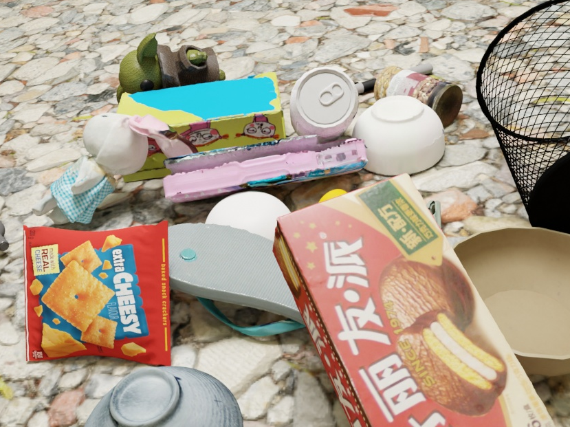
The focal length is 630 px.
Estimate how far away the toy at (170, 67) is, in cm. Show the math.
Opposite edges: (116, 97), (225, 74)
True size ≈ 16.1 cm
Size in the image = √((225 - 116)² + (97 - 74)²) = 111 px
Depth = focal length · true size / size in the image = 630 · 16.1 / 111 = 91.4 cm
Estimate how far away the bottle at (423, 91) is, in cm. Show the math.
Opposite edges: (377, 75), (459, 110)
True size ≈ 11.7 cm
Size in the image = √((459 - 377)² + (110 - 75)²) = 89 px
Depth = focal length · true size / size in the image = 630 · 11.7 / 89 = 82.8 cm
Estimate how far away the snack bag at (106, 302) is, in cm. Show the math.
Opposite edges: (25, 293), (169, 293)
True size ≈ 13.3 cm
Size in the image = 169 - 25 = 144 px
Depth = focal length · true size / size in the image = 630 · 13.3 / 144 = 58.2 cm
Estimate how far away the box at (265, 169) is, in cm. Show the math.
Opposite edges: (163, 183), (365, 147)
True size ≈ 23.8 cm
Size in the image = √((365 - 163)² + (183 - 147)²) = 205 px
Depth = focal length · true size / size in the image = 630 · 23.8 / 205 = 73.1 cm
